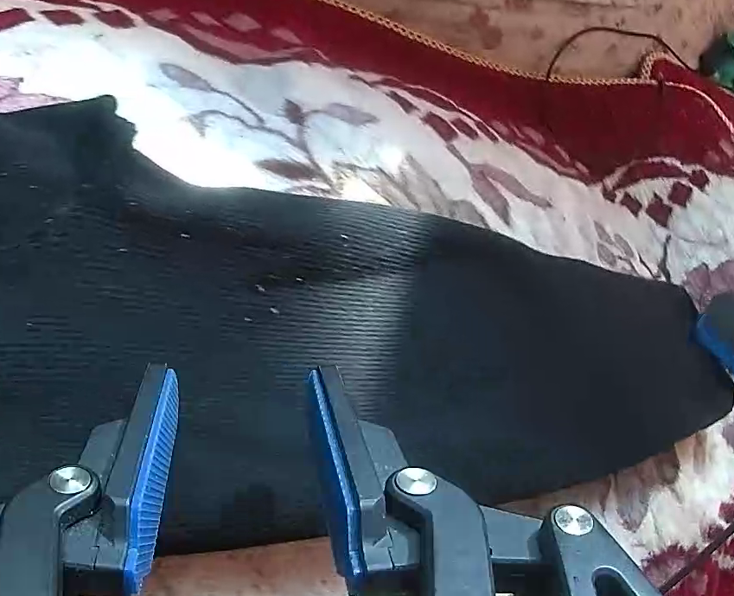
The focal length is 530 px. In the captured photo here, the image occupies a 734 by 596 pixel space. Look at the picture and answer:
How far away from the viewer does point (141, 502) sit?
73 millimetres

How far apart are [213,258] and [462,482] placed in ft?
0.369

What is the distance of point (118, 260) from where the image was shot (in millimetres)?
145

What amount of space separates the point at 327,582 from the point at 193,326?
0.097 metres

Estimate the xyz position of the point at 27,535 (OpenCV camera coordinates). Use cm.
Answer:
(-4.6, 3.6, 5.9)

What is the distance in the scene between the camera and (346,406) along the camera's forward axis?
0.106 m

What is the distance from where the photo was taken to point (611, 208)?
45.6 centimetres

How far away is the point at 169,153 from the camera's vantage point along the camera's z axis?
21.1cm

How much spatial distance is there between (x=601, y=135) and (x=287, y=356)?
1.510ft

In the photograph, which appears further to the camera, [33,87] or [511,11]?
[511,11]

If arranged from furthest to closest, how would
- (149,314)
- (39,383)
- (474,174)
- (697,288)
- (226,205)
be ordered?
(697,288)
(474,174)
(226,205)
(149,314)
(39,383)

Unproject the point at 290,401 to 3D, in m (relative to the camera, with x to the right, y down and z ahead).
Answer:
(-0.023, 0.032, 0.160)

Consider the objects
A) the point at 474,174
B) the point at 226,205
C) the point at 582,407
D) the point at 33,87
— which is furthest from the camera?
the point at 474,174

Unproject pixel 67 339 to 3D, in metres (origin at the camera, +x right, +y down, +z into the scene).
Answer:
(-0.081, 0.013, 0.130)

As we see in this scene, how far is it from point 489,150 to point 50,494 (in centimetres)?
35.7

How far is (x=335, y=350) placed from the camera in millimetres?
176

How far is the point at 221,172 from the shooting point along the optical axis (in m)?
0.220

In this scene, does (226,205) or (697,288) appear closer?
(226,205)

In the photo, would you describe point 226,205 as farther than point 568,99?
No

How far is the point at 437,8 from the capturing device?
42.4 centimetres

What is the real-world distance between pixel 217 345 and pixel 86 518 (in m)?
0.087

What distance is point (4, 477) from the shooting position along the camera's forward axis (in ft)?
0.343

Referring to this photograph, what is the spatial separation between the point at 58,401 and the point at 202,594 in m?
0.074
